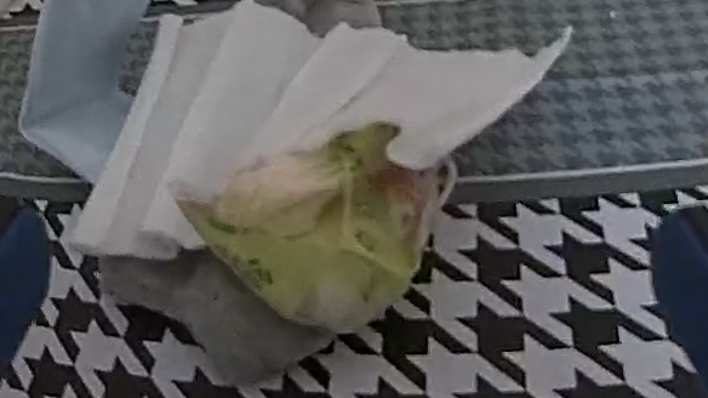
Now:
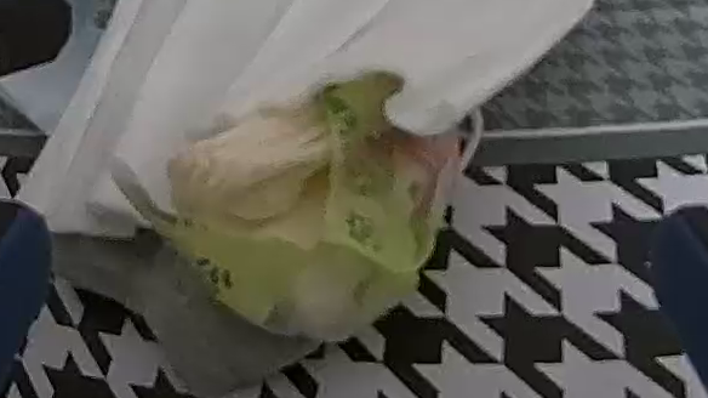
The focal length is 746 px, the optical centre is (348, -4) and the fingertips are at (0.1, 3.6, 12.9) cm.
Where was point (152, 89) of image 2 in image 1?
[186, 139]
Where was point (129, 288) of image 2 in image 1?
[169, 301]
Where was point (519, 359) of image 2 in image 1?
[490, 349]
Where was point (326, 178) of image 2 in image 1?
[340, 204]
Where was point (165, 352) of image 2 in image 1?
[202, 351]
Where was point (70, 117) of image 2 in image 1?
[114, 164]
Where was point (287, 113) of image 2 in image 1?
[309, 154]
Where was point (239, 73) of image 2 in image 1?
[259, 126]
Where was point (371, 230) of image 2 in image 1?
[375, 244]
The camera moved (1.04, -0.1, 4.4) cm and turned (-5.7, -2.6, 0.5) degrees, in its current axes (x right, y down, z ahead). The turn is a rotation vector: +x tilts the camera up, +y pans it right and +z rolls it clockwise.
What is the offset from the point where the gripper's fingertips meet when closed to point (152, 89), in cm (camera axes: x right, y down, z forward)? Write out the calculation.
Match in image 1: (186, 139)
Lens distortion: small
With the camera's turn undone = (186, 139) rotated by (5.7, 2.6, -0.5) degrees = (224, 64)
Disparity in x = 224 - 152 = 72 px
Pixels from centre = 224 - 348 = -124 px
Depth = (focal length * move right - pixels from centre * move ahead) / disparity = (746 * 1.04 - (-124) * 4.4) / 72 = (775.84 - (-545.6)) / 72 = 1321.44 / 72 = 18.4 cm
Right of the camera: about -5.0 cm
Down from the camera: about 2.3 cm
From the fingertips = (right, down, depth) - fingertips = (-5.0, 2.3, 18.4) - (0.1, 3.6, 12.9) = (-5.1, -1.3, 5.5) cm
Between the fingers? no
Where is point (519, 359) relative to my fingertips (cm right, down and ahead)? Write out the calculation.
Match in image 1: (490, 349)
Lens distortion: large, but it has little effect on this depth
With the camera's turn undone = (490, 349) rotated by (5.7, 2.6, -0.5) degrees = (522, 263)
Disparity in y = 263 - 359 = -96 px
Pixels from centre = 263 - (-4) = 267 px
Depth = (focal length * move down - pixels from centre * move ahead) / disparity = (746 * (-0.1) - 267 * 4.4) / (-96) = (-74.6 - 1174.8) / (-96) = -1249.4 / (-96) = 13.0 cm
Right of the camera: about 3.3 cm
Down from the camera: about 7.1 cm
From the fingertips = (right, down, depth) - fingertips = (3.3, 7.1, 13.0) - (0.1, 3.6, 12.9) = (3.2, 3.5, 0.1) cm
Between the fingers? no
